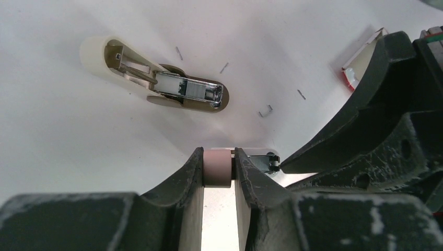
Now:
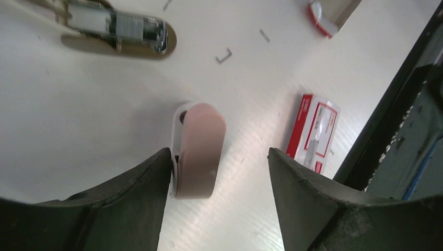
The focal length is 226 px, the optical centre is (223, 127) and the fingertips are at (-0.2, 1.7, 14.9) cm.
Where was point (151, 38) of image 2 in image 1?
[210, 98]
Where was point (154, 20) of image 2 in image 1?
[214, 85]
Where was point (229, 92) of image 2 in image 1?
[267, 141]
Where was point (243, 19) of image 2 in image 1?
[284, 81]
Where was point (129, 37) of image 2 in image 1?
[194, 96]
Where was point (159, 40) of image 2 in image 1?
[215, 99]
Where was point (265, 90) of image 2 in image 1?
[299, 141]
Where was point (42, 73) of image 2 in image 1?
[127, 120]
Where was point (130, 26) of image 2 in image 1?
[196, 90]
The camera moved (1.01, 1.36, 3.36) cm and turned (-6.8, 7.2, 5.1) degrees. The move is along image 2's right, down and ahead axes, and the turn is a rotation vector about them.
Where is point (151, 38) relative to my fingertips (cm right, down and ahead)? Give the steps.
Same point in image 1: (210, 98)
Lens distortion: small
Without the rotation = (210, 98) rotated by (6.8, -7.2, -5.1) degrees = (177, 72)
Parallax in y = 72 - 38 = 34 px
Pixels from centre = 72 - 127 = -55 px
Depth = (focal length * move down - pixels from centre * move ahead) / parallax = (226 * 1.36 - (-55) * 3.36) / 34 = (307.36 - (-184.8)) / 34 = 492.16 / 34 = 14.5 cm
Right of the camera = (x - centre x) * depth / focal length = (151 - 223) * 14.5 / 226 = -4.6 cm
Down from the camera = (y - centre y) * depth / focal length = (38 - 127) * 14.5 / 226 = -5.7 cm
From the fingertips = (right, down, depth) - fingertips = (-4.6, -5.7, 14.5) - (-0.2, 1.7, 14.9) = (-4.4, -7.4, -0.4) cm
If I closed now, would that point be between the fingertips? no
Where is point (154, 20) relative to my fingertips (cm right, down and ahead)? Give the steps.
Same point in image 1: (214, 85)
Lens distortion: small
Without the rotation = (214, 85) rotated by (6.8, -7.2, -5.1) degrees = (179, 58)
Parallax in y = 58 - 20 = 38 px
Pixels from centre = 58 - 127 = -69 px
Depth = (focal length * move down - pixels from centre * move ahead) / parallax = (226 * 1.36 - (-69) * 3.36) / 38 = (307.36 - (-231.84)) / 38 = 539.2 / 38 = 14.2 cm
Right of the camera = (x - centre x) * depth / focal length = (154 - 223) * 14.2 / 226 = -4.3 cm
Down from the camera = (y - centre y) * depth / focal length = (20 - 127) * 14.2 / 226 = -6.7 cm
From the fingertips = (right, down, depth) - fingertips = (-4.3, -6.7, 14.2) - (-0.2, 1.7, 14.9) = (-4.1, -8.4, -0.7) cm
If I closed now, would that point be between the fingertips? no
